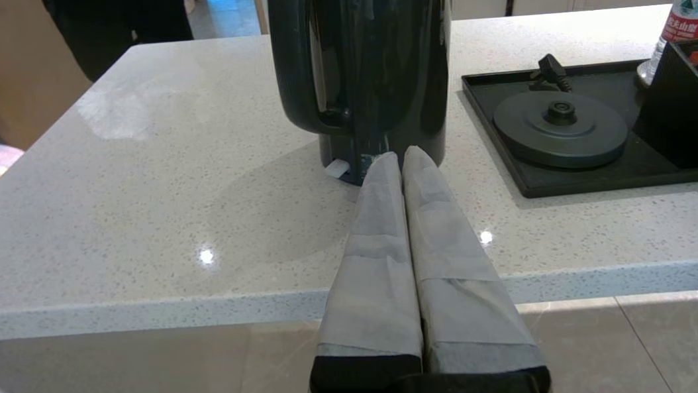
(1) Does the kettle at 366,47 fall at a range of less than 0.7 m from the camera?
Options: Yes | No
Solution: Yes
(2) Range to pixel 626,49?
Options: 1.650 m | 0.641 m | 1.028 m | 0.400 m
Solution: 0.641 m
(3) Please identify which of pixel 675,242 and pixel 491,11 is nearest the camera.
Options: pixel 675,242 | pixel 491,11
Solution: pixel 675,242
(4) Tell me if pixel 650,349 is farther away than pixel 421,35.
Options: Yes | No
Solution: Yes
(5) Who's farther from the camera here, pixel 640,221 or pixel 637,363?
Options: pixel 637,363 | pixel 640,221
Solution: pixel 637,363
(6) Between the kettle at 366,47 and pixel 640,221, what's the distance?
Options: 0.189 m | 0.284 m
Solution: 0.284 m
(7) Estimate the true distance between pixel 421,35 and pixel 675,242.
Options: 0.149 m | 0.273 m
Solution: 0.273 m
